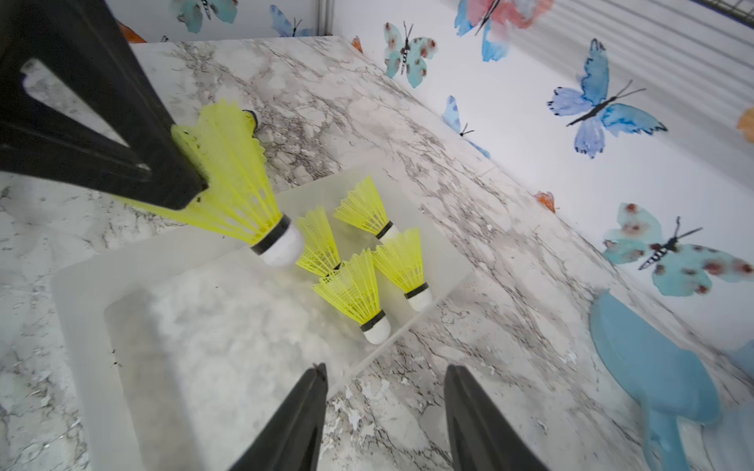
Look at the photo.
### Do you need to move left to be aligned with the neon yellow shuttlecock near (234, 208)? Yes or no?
Yes

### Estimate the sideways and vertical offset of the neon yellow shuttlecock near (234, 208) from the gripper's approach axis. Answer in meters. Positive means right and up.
[-0.061, 0.048]

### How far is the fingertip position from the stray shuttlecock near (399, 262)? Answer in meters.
0.171

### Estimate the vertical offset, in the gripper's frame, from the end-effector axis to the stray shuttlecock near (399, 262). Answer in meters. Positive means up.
-0.053

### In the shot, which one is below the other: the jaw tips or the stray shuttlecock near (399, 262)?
The jaw tips

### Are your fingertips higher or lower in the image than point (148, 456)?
Higher

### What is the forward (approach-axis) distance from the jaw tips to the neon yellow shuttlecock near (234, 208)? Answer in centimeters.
3.9

